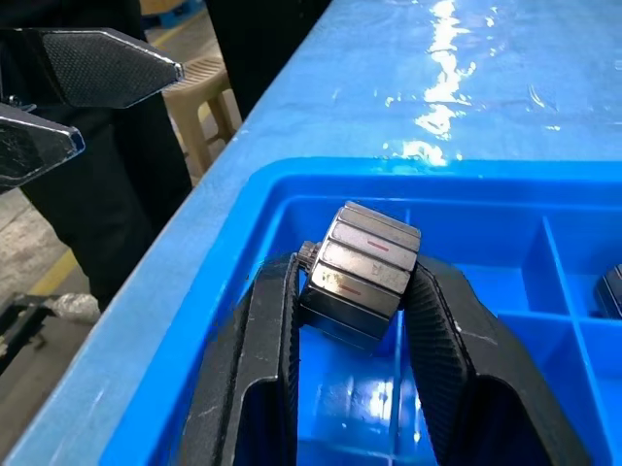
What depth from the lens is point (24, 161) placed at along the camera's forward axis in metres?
0.11

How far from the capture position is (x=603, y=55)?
0.34 m

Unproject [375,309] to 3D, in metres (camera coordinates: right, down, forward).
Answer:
(0.016, 0.017, 0.087)

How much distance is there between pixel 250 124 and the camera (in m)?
0.34

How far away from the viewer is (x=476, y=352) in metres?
0.06

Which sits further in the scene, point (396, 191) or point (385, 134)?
point (385, 134)

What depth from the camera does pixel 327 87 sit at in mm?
373

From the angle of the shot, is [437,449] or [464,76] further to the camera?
[464,76]

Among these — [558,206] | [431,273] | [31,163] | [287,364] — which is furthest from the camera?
[558,206]

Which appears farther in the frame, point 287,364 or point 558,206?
point 558,206

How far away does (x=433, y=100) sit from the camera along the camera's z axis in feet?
1.06

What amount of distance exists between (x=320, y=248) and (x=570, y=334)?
0.09 m

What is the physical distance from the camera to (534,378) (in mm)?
60

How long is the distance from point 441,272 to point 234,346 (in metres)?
0.05

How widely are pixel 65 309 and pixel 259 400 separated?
1.21m

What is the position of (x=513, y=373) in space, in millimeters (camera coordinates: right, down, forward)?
(33, 22, 60)

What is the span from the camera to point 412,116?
0.31 meters

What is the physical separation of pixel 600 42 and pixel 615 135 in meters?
0.18

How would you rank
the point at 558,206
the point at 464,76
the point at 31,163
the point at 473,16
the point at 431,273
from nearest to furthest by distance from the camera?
the point at 431,273 < the point at 31,163 < the point at 558,206 < the point at 464,76 < the point at 473,16

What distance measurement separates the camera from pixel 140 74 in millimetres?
144

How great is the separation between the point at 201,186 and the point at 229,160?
0.04 meters

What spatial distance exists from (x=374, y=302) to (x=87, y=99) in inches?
5.37

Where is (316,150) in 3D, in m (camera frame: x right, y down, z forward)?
(0.008, -0.064, 0.289)
